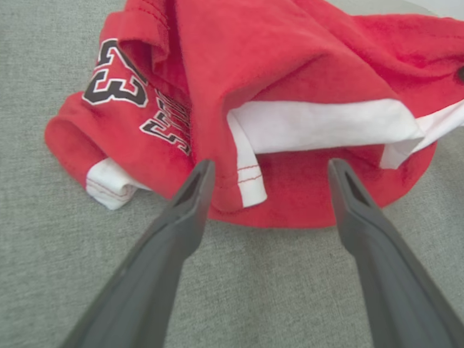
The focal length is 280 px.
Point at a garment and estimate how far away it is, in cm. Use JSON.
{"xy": [259, 82], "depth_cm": 10.5}
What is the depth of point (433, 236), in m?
0.196
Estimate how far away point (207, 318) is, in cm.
12.2
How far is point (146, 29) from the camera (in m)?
0.114
